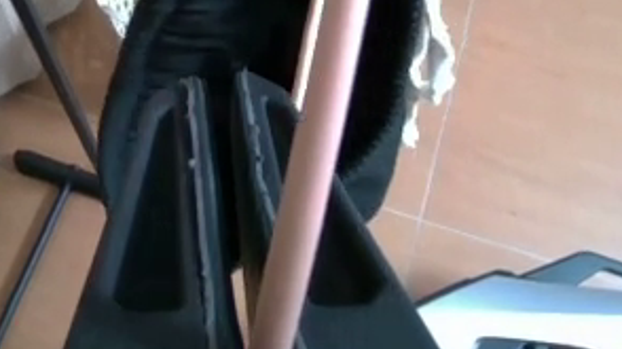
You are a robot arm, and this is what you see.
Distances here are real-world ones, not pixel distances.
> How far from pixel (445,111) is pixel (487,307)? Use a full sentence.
The real-world distance between pixel (487,307) and pixel (445,111) is approximately 0.511m.
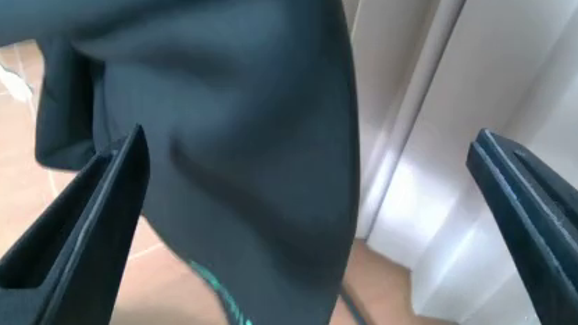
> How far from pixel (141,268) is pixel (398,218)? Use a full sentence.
The real-world distance between pixel (398,218) and pixel (141,268) is approximately 0.725m.
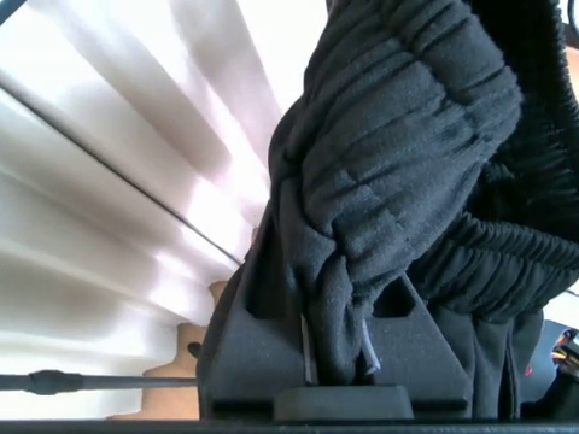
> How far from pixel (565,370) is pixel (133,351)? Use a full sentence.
The real-world distance between pixel (133,351) and pixel (565,370) is approximately 1.155m.
